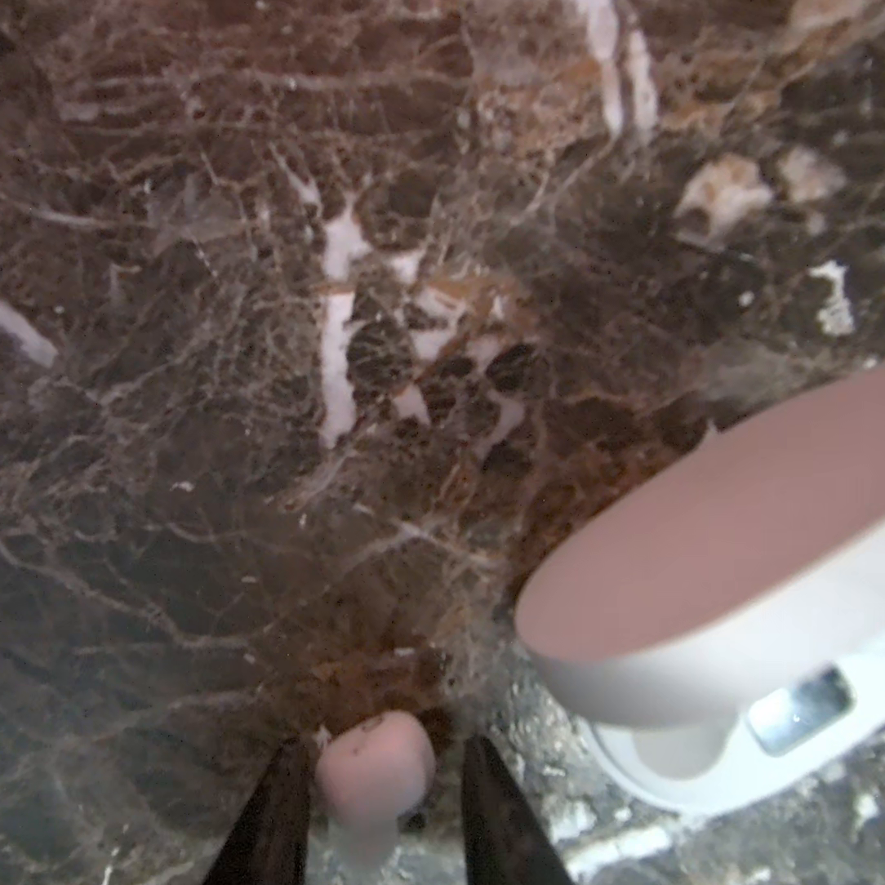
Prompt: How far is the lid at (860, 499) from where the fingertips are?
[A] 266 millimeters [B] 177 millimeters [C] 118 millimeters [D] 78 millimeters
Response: [D]

